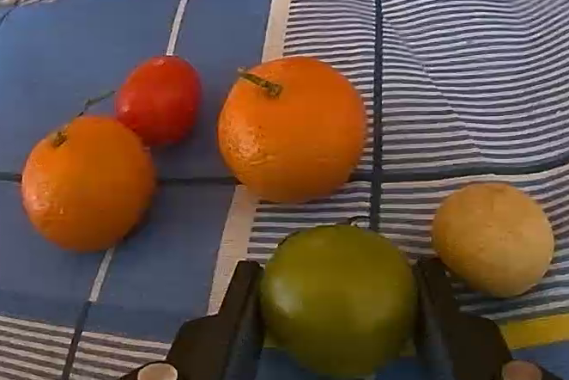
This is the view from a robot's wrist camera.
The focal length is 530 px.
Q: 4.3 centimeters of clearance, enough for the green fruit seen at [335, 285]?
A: yep
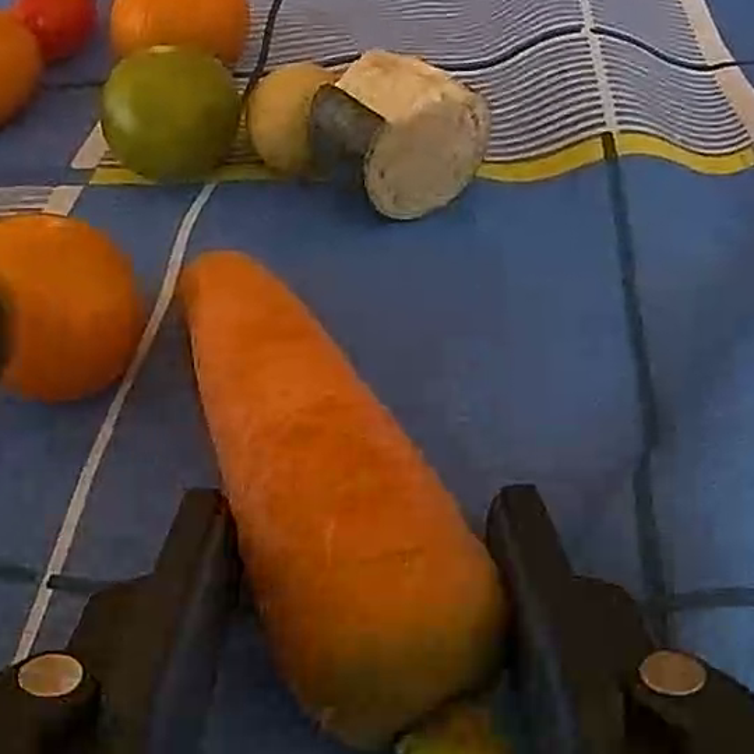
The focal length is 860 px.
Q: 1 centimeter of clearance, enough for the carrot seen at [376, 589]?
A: nope
